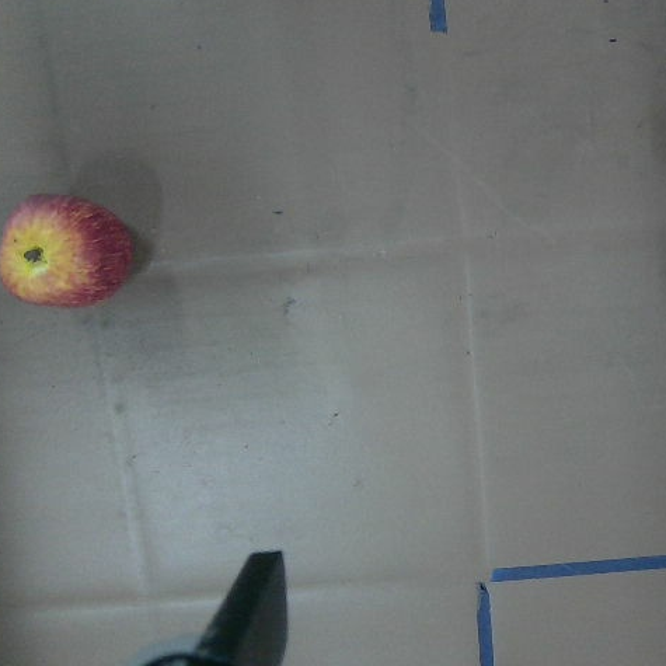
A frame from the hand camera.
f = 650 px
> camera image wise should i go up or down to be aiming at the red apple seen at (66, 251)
Up
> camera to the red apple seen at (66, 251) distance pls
0.372m
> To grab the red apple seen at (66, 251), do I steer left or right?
Left
